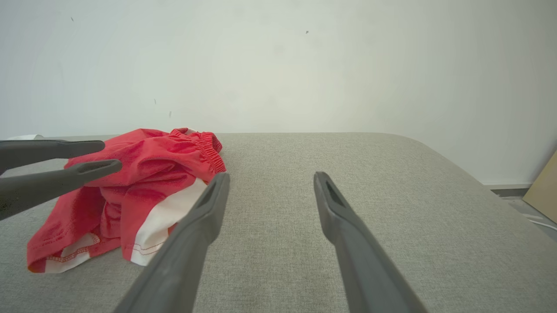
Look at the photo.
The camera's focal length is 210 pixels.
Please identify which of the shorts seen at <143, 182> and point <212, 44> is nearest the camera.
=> the shorts seen at <143, 182>
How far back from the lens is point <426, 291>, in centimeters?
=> 17.2 centimeters
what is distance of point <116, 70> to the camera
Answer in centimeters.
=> 50.9 centimeters
